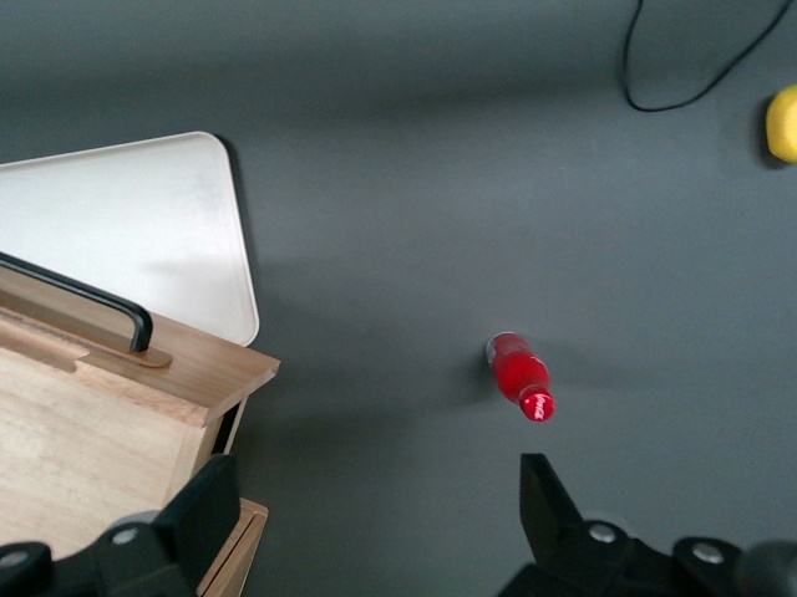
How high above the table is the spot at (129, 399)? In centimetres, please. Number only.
37.2

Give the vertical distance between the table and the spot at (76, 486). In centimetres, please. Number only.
37.2

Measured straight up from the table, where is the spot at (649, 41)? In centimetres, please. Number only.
0.0

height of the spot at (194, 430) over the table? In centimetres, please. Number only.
37.3

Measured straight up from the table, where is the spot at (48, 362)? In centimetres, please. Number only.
36.8

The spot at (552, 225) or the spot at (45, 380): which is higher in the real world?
spot at (45, 380)

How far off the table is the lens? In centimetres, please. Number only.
58.8

